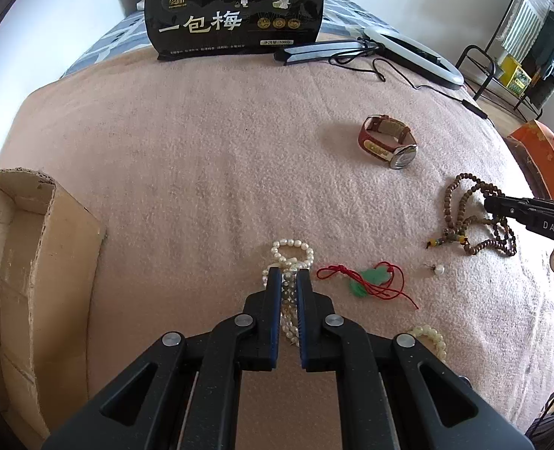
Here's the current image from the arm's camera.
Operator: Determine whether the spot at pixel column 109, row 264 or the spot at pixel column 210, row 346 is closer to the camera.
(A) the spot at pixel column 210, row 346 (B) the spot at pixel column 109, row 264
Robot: (A) the spot at pixel column 210, row 346
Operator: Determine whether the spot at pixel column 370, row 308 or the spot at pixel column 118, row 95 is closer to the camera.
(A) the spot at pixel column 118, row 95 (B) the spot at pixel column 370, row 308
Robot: (B) the spot at pixel column 370, row 308
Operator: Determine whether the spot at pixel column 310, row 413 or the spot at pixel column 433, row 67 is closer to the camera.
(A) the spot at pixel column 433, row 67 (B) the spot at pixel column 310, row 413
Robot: (B) the spot at pixel column 310, row 413
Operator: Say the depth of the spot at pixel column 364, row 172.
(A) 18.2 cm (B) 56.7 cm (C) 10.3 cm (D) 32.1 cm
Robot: (A) 18.2 cm
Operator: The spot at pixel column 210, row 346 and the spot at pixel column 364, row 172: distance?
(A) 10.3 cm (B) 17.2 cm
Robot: (B) 17.2 cm
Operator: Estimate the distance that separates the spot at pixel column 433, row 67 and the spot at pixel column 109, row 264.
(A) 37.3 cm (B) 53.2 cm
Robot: (B) 53.2 cm
